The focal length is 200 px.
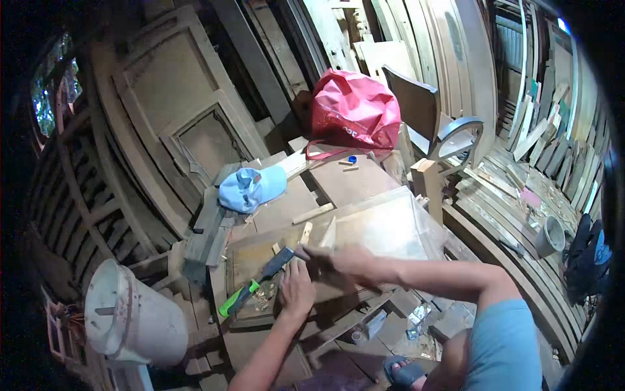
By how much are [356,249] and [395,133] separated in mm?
536

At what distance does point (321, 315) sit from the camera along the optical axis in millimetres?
407

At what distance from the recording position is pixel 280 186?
2.348 feet

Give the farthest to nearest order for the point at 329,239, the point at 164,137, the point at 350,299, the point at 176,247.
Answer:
1. the point at 176,247
2. the point at 164,137
3. the point at 329,239
4. the point at 350,299

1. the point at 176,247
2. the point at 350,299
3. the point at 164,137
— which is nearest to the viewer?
the point at 350,299

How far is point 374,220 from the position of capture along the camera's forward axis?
0.508 m

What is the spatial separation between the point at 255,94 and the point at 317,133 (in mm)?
460

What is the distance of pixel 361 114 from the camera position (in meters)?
0.722

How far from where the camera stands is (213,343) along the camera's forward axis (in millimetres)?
431

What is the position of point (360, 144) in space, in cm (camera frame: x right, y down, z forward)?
(20.5, -22.3, 76.9)

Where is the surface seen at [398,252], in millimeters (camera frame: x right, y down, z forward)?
(214, 127, 437)

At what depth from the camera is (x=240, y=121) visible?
806mm

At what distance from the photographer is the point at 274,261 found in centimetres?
50.5

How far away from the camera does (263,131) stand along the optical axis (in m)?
1.037

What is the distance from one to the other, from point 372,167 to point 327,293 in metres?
0.469

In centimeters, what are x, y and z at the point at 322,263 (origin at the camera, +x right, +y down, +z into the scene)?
(2.5, 13.3, 40.6)

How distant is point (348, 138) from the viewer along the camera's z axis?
2.556ft

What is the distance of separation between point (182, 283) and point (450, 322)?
126.4 centimetres

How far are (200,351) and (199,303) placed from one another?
0.673ft

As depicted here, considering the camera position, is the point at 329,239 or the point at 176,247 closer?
the point at 329,239

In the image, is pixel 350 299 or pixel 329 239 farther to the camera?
pixel 329 239

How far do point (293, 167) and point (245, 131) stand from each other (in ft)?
1.015
